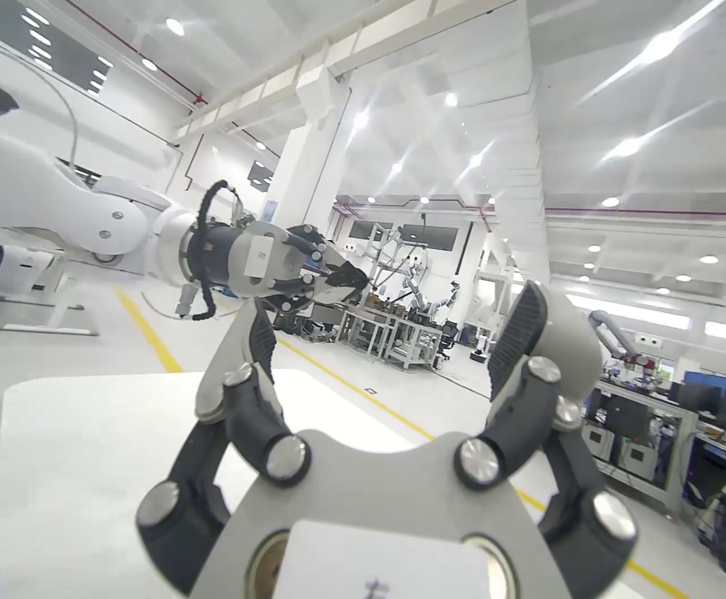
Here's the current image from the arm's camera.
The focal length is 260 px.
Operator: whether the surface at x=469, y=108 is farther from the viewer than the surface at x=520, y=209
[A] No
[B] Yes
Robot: A
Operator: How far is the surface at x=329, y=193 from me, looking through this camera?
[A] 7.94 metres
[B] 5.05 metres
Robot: B
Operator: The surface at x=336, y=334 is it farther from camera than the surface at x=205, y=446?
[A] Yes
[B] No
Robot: A
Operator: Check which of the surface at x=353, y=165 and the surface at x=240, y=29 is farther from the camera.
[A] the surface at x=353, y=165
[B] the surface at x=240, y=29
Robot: A
